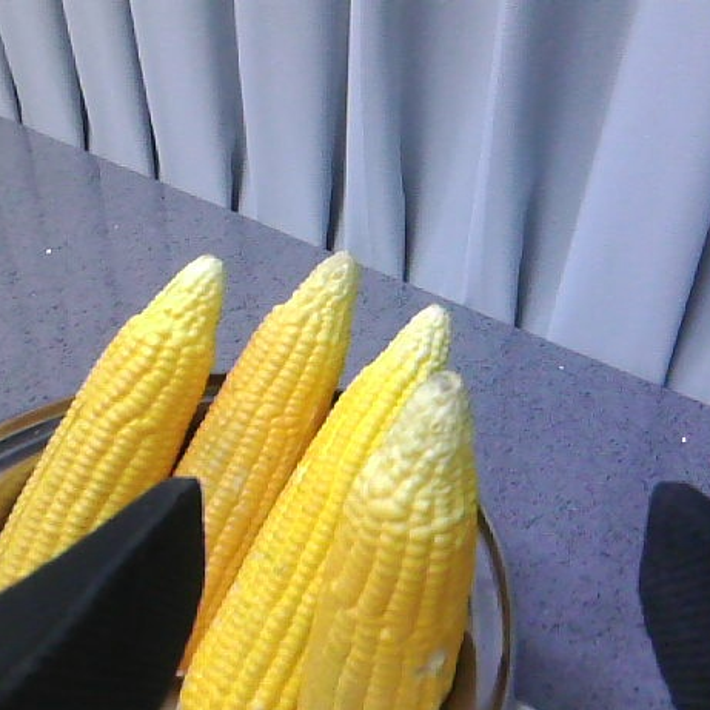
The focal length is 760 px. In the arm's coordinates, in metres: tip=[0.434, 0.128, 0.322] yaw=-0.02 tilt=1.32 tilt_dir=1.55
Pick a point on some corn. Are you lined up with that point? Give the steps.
Corn: at (114, 445)
Spot straight below the gripper: below the image
Offset right in the image ~ -0.114 m
Offset up in the image ~ 0.133 m
Image right, in the arm's axes = (cos(yaw), sin(yaw)) = (cos(-0.02), sin(-0.02)) = (1.000, -0.020)
Image up, in the arm's axes = (-sin(yaw), cos(yaw)) = (0.020, 1.000)
Move = offset right * image right + offset up * image up = -0.114 * (1.000, -0.020) + 0.133 * (0.020, 1.000) = (-0.111, 0.135) m
New position = tip + move = (0.434, 0.128) + (-0.111, 0.135) = (0.323, 0.263) m
Distance to move = sqrt((-0.111)**2 + 0.135**2) = 0.175 m
Lined up (within 0.02 m)? 0.175 >= 0.02, so no
